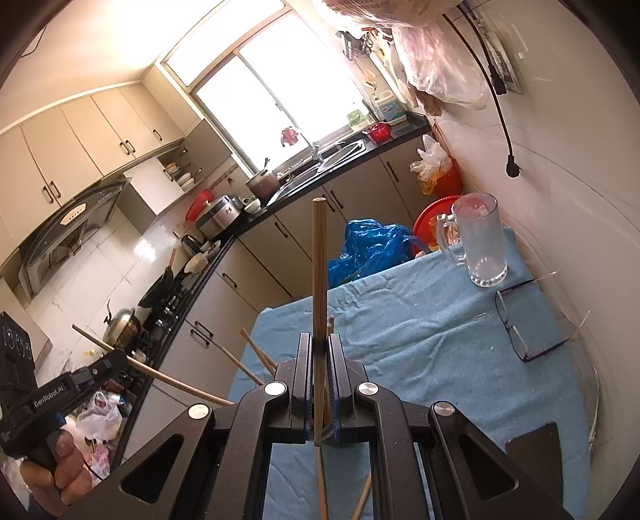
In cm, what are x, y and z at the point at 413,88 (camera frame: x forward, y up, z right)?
(61.1, 65.0, 33.8)

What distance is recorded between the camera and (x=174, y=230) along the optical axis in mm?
1794

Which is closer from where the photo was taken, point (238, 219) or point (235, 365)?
point (235, 365)

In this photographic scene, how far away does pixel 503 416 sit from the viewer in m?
0.211

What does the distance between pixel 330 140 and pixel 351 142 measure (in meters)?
0.249

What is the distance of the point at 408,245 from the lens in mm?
745

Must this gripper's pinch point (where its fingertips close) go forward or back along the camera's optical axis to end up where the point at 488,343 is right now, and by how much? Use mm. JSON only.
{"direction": "forward", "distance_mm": 169}

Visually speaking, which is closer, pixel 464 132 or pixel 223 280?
pixel 464 132

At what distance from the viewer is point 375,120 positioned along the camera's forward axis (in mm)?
1388

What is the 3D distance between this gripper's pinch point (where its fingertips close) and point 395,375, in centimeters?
29.5

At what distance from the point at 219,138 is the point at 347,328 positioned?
1.917 m

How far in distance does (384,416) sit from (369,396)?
0.034ft

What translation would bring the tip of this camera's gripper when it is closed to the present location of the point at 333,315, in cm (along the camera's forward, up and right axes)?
(42.7, -5.2, 4.0)

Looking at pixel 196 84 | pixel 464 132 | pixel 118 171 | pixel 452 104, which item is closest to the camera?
pixel 452 104

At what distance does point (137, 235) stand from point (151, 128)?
86.4 centimetres

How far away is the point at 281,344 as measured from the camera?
58.8cm

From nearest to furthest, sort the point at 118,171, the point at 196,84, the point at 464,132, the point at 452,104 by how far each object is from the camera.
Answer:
the point at 452,104
the point at 464,132
the point at 118,171
the point at 196,84

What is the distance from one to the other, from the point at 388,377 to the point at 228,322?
1.179 metres

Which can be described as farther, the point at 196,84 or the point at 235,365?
the point at 196,84

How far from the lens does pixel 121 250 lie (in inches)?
51.72

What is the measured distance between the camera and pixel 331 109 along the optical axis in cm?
153.5

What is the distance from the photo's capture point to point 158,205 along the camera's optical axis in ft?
4.575

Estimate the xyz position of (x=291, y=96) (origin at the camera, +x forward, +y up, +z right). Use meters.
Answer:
(1.502, 1.378, -0.188)

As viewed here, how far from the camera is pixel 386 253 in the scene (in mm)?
716

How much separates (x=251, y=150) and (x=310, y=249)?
103.6 centimetres

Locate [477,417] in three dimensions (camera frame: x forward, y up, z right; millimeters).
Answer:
(235, -188, 216)

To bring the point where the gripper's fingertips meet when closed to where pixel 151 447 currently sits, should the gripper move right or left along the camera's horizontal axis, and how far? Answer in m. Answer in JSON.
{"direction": "left", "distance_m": 0.048}
